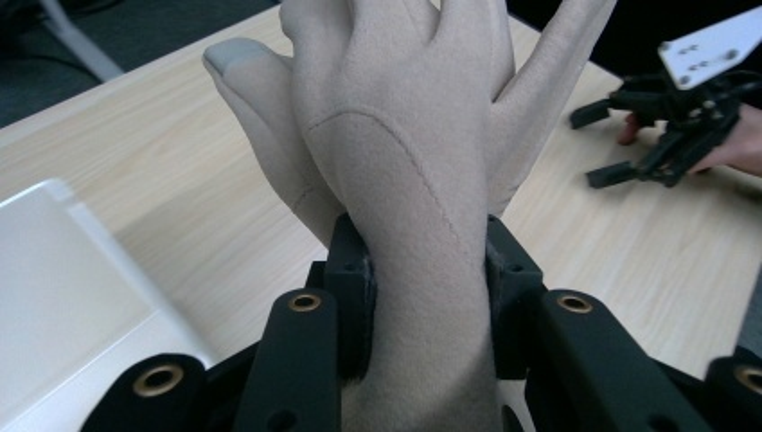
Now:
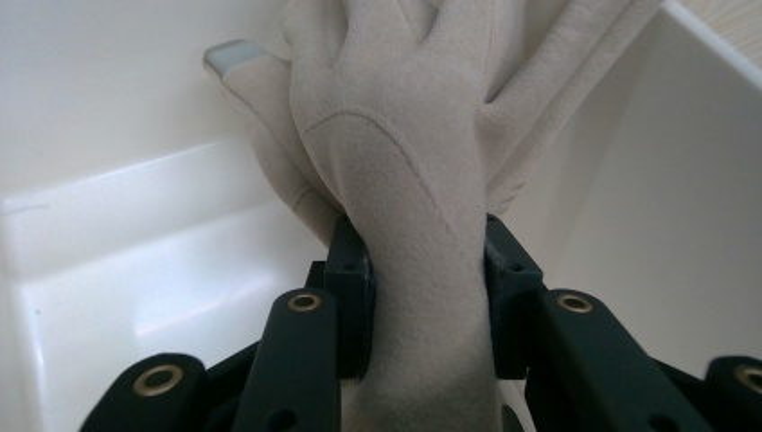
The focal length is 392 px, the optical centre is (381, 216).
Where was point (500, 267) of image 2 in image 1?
on the gripper
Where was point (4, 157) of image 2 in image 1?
out of view
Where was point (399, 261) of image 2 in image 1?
moved
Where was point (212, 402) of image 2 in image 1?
on the gripper
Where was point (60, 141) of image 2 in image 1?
out of view
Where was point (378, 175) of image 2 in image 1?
moved
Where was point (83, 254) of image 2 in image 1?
out of view
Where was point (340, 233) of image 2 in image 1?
on the gripper
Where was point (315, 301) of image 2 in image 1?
on the gripper
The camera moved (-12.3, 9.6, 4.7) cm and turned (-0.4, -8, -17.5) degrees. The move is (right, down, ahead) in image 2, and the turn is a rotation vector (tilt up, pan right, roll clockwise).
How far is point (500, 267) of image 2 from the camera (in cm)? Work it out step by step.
In image 1: it moves with the camera, so can't triangulate
Depth by eye ~ 8.0 cm
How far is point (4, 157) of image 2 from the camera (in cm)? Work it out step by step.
In image 1: out of view, so can't triangulate
Depth by eye ~ 17.9 cm
